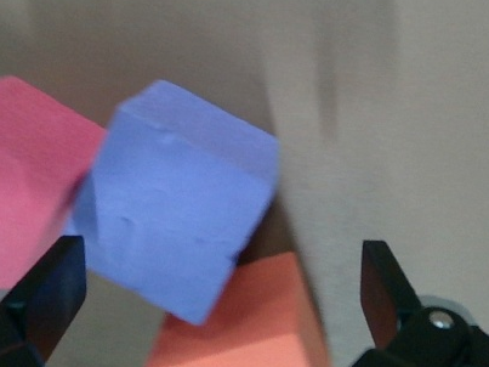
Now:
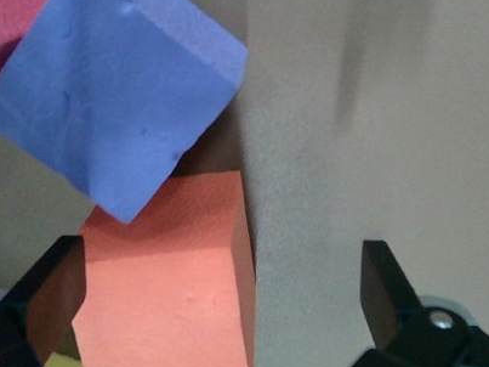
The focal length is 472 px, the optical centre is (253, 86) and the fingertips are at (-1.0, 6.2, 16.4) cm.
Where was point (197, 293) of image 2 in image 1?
out of view
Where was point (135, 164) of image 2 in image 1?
[196, 271]
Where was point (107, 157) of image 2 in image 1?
[171, 268]
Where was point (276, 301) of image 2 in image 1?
out of view
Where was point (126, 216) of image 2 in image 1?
[196, 318]
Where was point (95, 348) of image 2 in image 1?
out of view
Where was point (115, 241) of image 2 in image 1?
[192, 342]
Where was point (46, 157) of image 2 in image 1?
[119, 277]
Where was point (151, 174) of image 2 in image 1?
[211, 277]
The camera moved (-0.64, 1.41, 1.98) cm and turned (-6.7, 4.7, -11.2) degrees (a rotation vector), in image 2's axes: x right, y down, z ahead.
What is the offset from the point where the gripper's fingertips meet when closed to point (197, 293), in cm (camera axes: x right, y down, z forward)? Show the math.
Match in image 1: out of view, so can't triangulate
Estimated depth ≈ 15.5 cm
Right of the camera = (x − centre x) × depth ÷ focal length = (197 − 253) × 15.5 ÷ 472 = -1.8 cm
Down from the camera = (y − centre y) × depth ÷ focal length = (293 − 86) × 15.5 ÷ 472 = 6.8 cm
From the fingertips = (right, down, depth) − fingertips = (-1.8, 6.8, 15.5) − (-1.0, 6.2, 16.4) = (-0.8, 0.6, -0.9) cm
Between the fingers? yes
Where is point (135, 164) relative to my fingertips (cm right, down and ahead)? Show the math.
Match in image 1: (196, 271)
Lens distortion: small
With the camera's turn undone = (196, 271) rotated by (6.7, -4.7, 11.2) degrees = (130, 195)
Disparity in y = 195 − 164 = 31 px
Pixels from centre = 195 − 86 = 109 px
Depth = (focal length × move down − pixels from centre × move ahead) ÷ disparity = (472 × 1.41 − 109 × 1.98) ÷ 31 = (665.52 − 215.82) ÷ 31 = 449.7 ÷ 31 = 14.5 cm
Right of the camera = (x − centre x) × depth ÷ focal length = (135 − 253) × 14.5 ÷ 472 = -3.6 cm
Down from the camera = (y − centre y) × depth ÷ focal length = (164 − 86) × 14.5 ÷ 472 = 2.4 cm
From the fingertips = (right, down, depth) − fingertips = (-3.6, 2.4, 14.5) − (-1.0, 6.2, 16.4) = (-2.6, -3.8, -1.9) cm
Between the fingers? no
